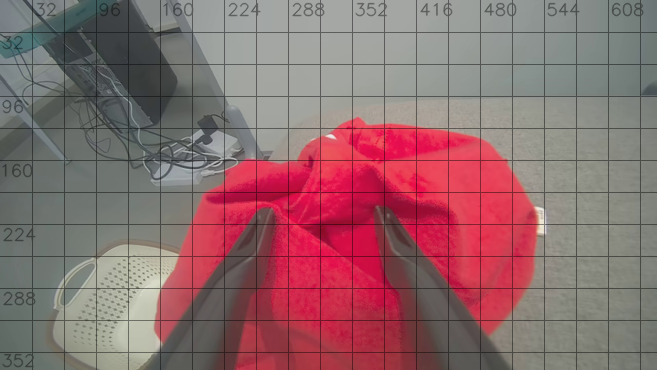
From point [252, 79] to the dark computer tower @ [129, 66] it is 0.88 m.
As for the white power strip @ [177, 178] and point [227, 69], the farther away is the white power strip @ [177, 178].
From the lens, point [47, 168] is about 1.17 m away.
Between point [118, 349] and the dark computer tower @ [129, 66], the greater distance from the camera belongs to the dark computer tower @ [129, 66].
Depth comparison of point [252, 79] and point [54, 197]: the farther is point [54, 197].
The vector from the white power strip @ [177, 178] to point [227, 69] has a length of 0.50 m.
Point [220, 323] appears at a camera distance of 0.06 m.
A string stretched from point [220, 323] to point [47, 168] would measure 1.77 m.
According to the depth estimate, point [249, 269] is 0.08 m from the camera.
